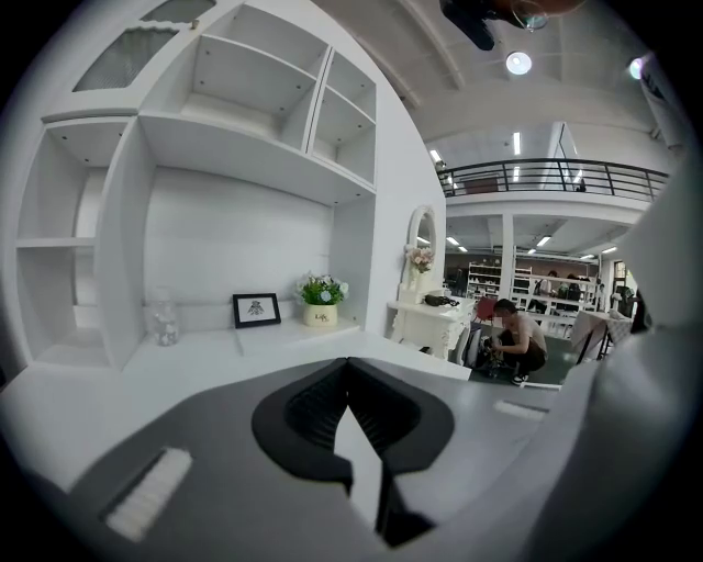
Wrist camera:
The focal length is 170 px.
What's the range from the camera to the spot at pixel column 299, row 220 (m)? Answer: 0.626 metres
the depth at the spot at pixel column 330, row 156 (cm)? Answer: 66.7 centimetres
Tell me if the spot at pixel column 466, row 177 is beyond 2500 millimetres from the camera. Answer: yes
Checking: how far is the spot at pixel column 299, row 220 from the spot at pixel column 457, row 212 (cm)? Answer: 411.6 centimetres
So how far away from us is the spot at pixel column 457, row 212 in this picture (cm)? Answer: 333.4 centimetres
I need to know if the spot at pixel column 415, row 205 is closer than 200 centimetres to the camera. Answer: yes
